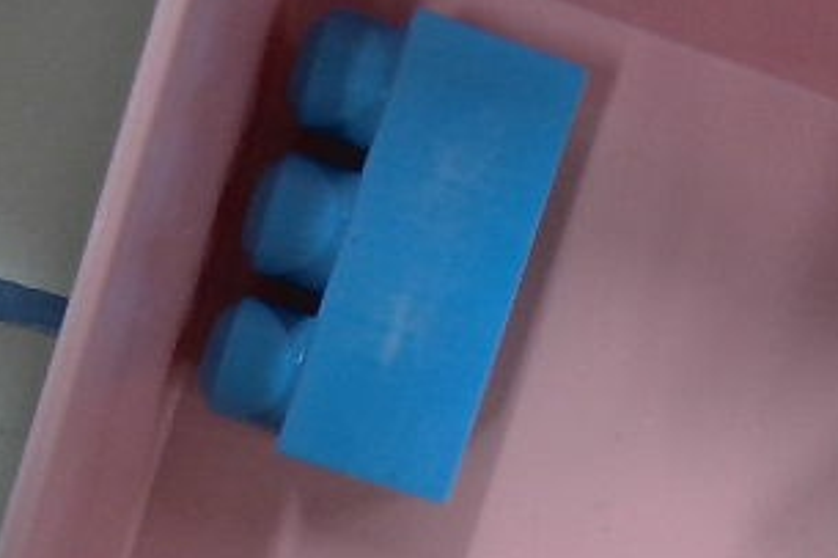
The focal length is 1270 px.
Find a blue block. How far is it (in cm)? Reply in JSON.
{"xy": [416, 243], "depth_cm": 26.0}
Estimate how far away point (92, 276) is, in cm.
18.7
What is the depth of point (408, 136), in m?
0.258
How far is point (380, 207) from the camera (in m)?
0.258
